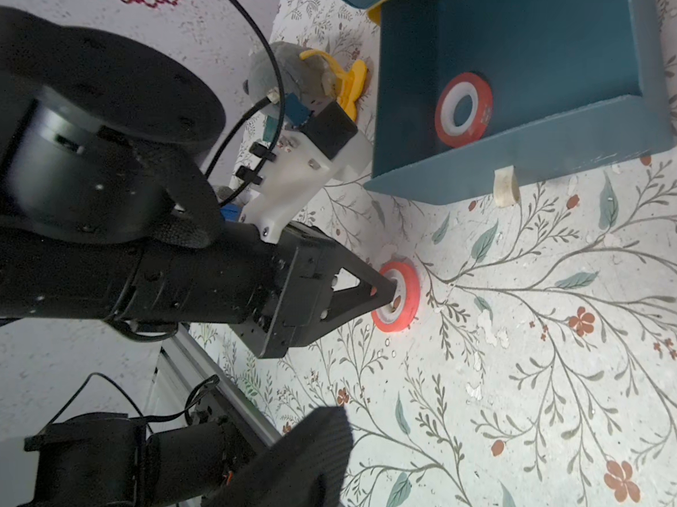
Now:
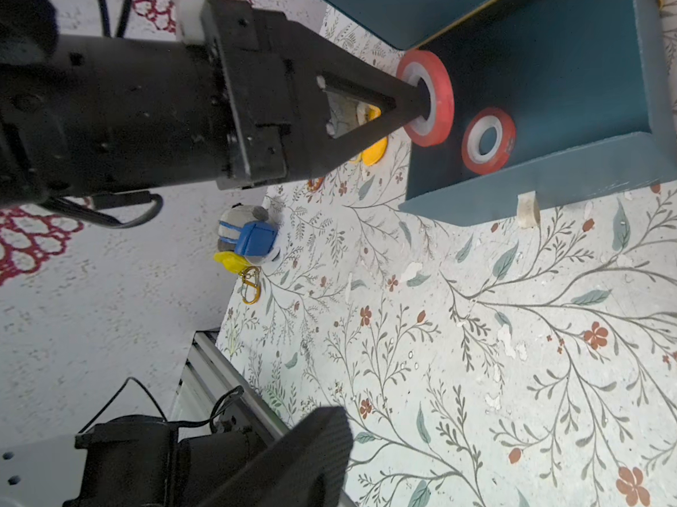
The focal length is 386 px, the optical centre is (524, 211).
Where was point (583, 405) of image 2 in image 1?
[568, 395]
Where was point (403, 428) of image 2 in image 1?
[382, 418]
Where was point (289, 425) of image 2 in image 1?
[267, 416]
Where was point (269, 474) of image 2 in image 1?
on the gripper
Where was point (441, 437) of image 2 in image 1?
[421, 428]
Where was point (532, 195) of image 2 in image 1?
[509, 170]
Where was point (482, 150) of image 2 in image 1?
[456, 121]
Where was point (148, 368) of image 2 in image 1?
[119, 358]
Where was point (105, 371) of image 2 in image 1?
[71, 363]
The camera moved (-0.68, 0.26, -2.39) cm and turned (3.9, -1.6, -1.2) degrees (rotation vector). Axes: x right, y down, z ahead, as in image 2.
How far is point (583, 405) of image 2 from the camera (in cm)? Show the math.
In image 1: (568, 395)
Lens distortion: small, but non-square pixels can throw off triangulation
Depth by eye ≈ 23.6 cm
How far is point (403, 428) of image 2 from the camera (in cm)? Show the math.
In image 1: (382, 418)
Lens distortion: small, but non-square pixels can throw off triangulation
Depth by eye ≈ 31.8 cm
